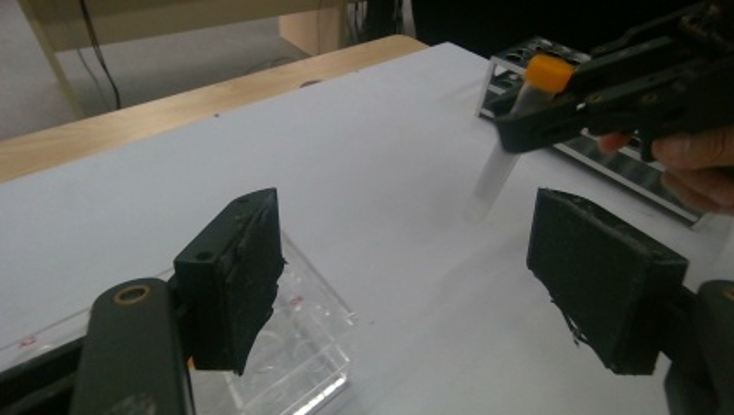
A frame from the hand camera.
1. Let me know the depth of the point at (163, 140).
0.365 metres
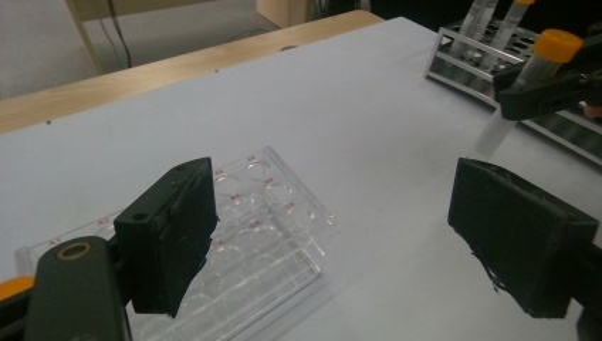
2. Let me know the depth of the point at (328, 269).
0.242 metres
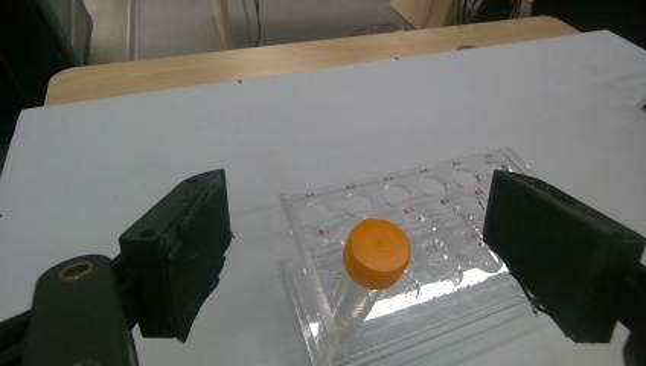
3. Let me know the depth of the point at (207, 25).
1.852 metres
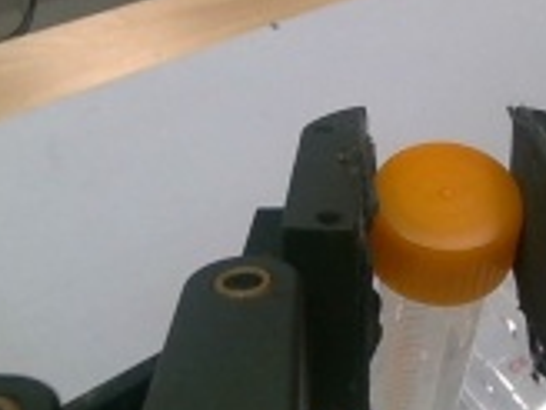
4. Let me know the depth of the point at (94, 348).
0.292 metres
